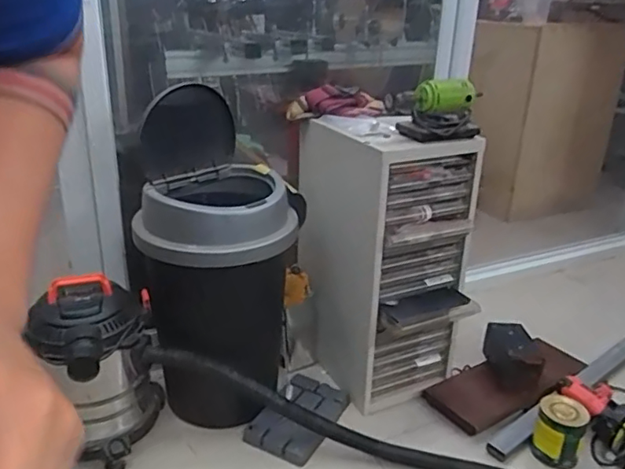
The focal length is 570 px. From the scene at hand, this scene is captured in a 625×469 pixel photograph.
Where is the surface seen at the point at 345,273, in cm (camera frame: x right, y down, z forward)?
(8.3, 9.8, 143.3)

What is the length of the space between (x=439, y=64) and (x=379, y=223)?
66.4 cm

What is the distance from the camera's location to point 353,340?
4.799 feet

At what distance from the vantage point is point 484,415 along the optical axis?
57.44 inches

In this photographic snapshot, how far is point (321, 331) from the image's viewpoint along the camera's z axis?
1602 mm

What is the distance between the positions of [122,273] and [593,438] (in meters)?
1.219

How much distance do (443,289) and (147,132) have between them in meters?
0.812

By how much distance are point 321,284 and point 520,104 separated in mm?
1549

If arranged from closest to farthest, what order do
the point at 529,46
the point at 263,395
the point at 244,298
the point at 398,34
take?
1. the point at 263,395
2. the point at 244,298
3. the point at 398,34
4. the point at 529,46

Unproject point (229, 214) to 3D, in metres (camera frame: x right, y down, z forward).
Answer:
(-0.170, -0.041, 1.168)

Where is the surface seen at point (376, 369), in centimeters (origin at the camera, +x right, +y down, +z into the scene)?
(16.0, 34.0, 144.0)

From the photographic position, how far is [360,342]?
1435mm

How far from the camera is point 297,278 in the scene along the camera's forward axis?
160.4cm

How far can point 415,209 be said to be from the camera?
4.266 feet

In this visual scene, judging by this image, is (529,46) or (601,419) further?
(529,46)

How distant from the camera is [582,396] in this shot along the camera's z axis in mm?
1464

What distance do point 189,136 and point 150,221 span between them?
215 mm

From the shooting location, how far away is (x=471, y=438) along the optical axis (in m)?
1.418

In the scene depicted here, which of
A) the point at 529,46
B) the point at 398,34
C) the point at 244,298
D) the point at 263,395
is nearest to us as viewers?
the point at 263,395

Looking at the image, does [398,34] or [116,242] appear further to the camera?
[398,34]

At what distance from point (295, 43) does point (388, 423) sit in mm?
1104

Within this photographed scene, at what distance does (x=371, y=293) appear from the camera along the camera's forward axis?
53.17 inches

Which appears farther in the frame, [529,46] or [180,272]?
[529,46]
